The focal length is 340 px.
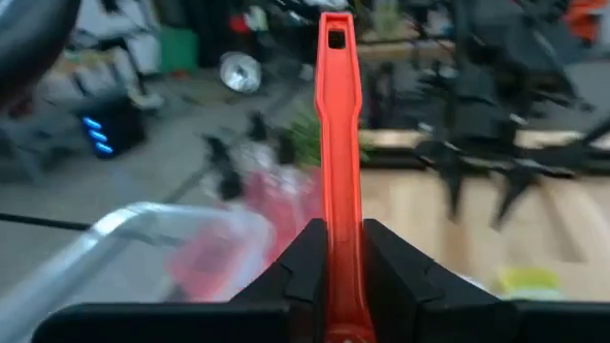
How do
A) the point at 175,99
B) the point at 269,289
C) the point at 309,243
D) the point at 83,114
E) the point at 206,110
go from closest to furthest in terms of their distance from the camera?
the point at 269,289 < the point at 309,243 < the point at 83,114 < the point at 206,110 < the point at 175,99

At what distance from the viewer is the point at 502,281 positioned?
38.8cm

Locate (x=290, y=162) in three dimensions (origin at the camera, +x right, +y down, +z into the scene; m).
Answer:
(-0.017, -0.010, 0.407)

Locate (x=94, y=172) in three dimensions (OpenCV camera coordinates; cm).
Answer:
(-190.3, 0.6, 306.1)

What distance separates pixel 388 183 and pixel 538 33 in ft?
1.085

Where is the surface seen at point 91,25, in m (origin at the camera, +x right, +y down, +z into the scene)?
(-2.313, -1.582, 3.696)

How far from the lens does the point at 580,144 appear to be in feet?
1.727

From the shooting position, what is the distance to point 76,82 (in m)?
3.364

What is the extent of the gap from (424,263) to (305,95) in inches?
163.11

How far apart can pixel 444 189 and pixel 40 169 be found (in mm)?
3654

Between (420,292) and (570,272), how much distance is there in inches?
17.71

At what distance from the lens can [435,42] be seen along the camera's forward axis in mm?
1634

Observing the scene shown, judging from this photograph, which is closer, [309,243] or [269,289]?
[269,289]

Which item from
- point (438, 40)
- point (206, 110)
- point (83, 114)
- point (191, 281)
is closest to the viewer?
point (191, 281)

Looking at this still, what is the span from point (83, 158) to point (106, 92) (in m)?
0.704

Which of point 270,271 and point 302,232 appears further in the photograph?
point 302,232

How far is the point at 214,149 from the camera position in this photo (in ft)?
1.409

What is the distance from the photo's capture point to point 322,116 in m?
0.117

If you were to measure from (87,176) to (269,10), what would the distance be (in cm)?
269.6

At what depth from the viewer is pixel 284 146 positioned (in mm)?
402

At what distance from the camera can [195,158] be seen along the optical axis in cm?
302.9

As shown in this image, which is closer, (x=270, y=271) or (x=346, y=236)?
(x=270, y=271)

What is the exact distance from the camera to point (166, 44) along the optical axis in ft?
15.262
